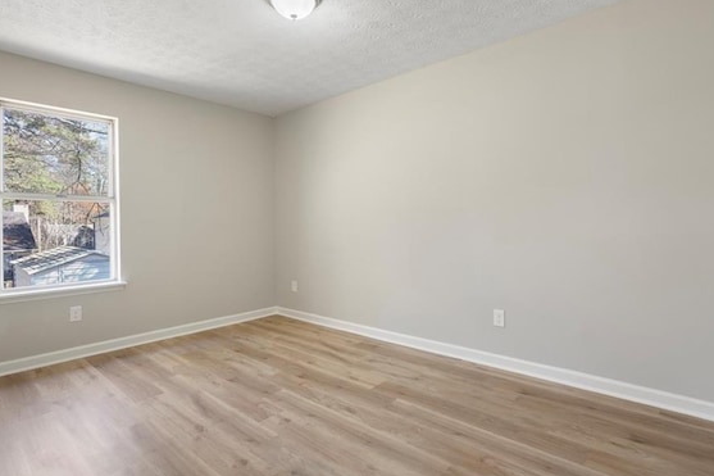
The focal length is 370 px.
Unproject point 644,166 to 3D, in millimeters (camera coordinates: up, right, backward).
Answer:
(439, 1759, -2272)

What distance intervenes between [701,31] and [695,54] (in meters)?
0.12

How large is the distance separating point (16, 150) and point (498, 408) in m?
4.05

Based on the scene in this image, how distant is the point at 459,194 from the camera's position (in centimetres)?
310

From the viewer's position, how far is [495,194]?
2895 mm

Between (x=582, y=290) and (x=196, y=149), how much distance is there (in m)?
3.79

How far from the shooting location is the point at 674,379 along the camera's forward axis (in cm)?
219

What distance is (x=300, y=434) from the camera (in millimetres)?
2001

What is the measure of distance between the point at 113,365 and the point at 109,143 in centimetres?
200

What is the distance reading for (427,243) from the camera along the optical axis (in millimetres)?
3303

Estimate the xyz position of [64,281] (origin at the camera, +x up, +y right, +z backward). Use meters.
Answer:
(-0.38, -2.54, -3.26)

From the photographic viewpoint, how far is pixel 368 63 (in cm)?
319

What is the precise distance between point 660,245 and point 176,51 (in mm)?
3634

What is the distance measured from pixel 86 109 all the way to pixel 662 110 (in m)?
4.33

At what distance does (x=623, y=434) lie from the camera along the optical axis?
195 centimetres

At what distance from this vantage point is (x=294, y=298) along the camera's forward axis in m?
4.56

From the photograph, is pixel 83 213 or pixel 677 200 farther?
pixel 83 213

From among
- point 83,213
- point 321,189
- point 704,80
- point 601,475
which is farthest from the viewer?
point 321,189

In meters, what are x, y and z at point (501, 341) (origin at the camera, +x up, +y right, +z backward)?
(-0.81, 1.12, -2.88)

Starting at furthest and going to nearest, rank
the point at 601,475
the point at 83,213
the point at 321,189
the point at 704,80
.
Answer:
the point at 321,189, the point at 83,213, the point at 704,80, the point at 601,475

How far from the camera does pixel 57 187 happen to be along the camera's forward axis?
3.21m

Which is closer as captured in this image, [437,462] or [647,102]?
[437,462]

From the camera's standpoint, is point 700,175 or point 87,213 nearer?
point 700,175
